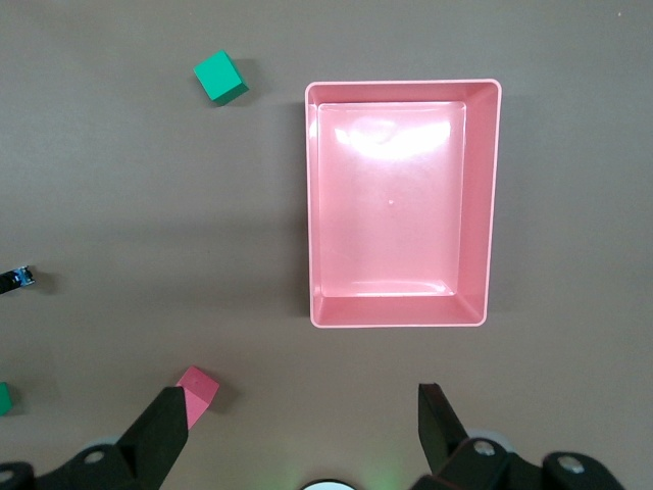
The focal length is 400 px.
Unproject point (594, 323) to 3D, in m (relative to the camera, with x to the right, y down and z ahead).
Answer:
(0.436, 0.125, 0.641)

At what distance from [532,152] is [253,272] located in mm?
464

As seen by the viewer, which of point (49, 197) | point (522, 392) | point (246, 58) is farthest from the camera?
point (522, 392)

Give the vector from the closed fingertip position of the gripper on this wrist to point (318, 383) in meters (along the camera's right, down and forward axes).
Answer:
(-0.006, 0.174, 0.511)

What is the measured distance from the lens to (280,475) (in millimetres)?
716

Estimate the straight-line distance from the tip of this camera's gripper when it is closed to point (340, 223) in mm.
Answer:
462

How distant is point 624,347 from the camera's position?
0.65m

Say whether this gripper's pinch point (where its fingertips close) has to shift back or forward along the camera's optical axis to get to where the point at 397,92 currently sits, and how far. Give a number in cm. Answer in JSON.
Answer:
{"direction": "forward", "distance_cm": 36.1}

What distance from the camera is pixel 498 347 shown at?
0.65 meters

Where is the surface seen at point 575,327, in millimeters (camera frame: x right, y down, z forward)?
(407, 132, 643)

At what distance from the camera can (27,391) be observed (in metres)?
0.69

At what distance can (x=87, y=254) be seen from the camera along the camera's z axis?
633 mm

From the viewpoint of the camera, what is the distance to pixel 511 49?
0.56m

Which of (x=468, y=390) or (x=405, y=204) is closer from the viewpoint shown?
(x=405, y=204)

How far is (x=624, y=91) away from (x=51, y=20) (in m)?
0.83

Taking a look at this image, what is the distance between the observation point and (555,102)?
22.47 inches

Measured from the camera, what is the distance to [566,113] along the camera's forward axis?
57.3 cm

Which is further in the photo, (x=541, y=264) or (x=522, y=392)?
(x=522, y=392)

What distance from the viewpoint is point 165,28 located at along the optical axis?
0.56 metres

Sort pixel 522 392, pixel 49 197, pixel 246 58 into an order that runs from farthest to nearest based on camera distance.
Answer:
pixel 522 392 > pixel 49 197 > pixel 246 58

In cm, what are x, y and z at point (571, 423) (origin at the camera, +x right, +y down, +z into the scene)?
(42.4, 30.8, 68.1)

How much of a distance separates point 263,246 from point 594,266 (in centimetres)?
52.5

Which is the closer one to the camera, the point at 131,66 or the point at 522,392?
the point at 131,66

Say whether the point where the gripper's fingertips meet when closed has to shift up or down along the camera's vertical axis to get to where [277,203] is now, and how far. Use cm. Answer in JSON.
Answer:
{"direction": "up", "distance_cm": 12.6}

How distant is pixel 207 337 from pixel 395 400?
33.8 cm

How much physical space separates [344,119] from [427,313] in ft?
1.01

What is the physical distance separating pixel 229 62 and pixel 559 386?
0.73 metres
